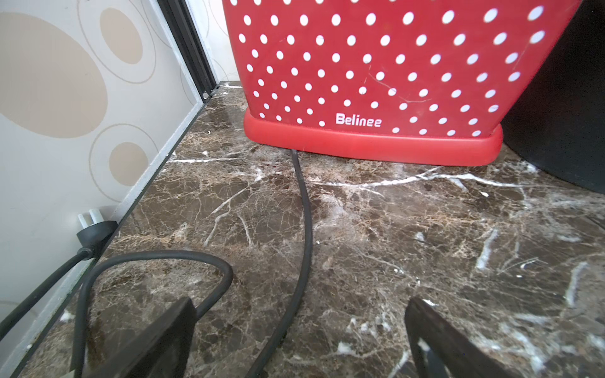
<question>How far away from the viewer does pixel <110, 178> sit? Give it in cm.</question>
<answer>27.3 cm</answer>
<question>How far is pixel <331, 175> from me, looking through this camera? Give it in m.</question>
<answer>0.232 m</answer>
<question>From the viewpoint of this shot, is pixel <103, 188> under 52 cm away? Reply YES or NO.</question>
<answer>YES</answer>
